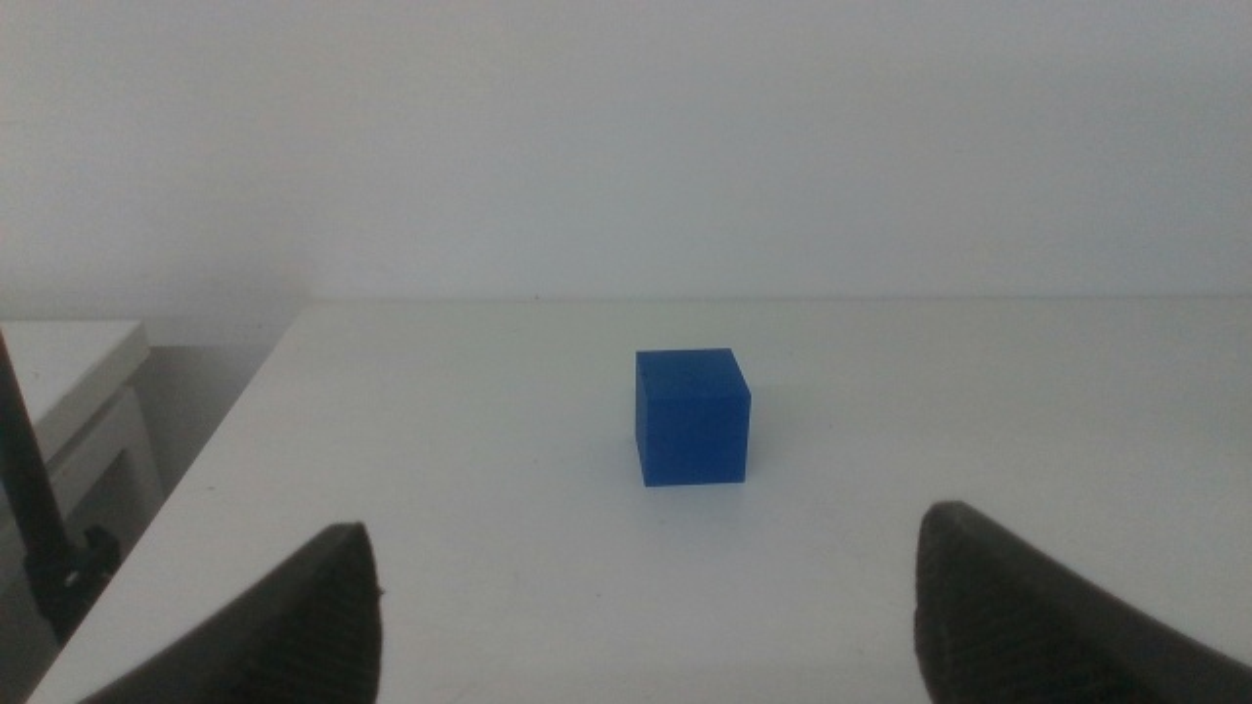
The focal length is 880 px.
the blue cube located at <693, 415>_width (cm)	5.4
